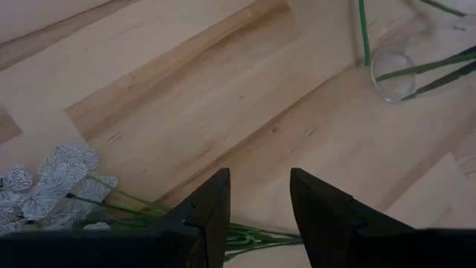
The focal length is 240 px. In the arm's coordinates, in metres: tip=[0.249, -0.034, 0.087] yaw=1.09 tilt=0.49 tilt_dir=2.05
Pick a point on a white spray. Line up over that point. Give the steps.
White spray: pixel (51, 182)
Where the gripper would land: (219, 164)
Offset right in the picture ≈ -0.109 m
Offset up in the picture ≈ -0.007 m
Picture right, in the arm's axes = (cos(yaw), sin(yaw)) = (cos(1.09), sin(1.09)) = (0.462, 0.887)
Picture up, in the arm's axes = (-sin(yaw), cos(yaw)) = (-0.887, 0.462)
Move = offset right · picture right + offset up · picture up = -0.109 · (0.462, 0.887) + (-0.007) · (-0.887, 0.462) = (-0.044, -0.100) m
New position = tip + move = (0.249, -0.034) + (-0.044, -0.100) = (0.205, -0.134) m
Distance to move = √((-0.044)² + (-0.100)²) = 0.109 m
Lined up already (within 0.02 m)? 0.109 ≥ 0.02, so no
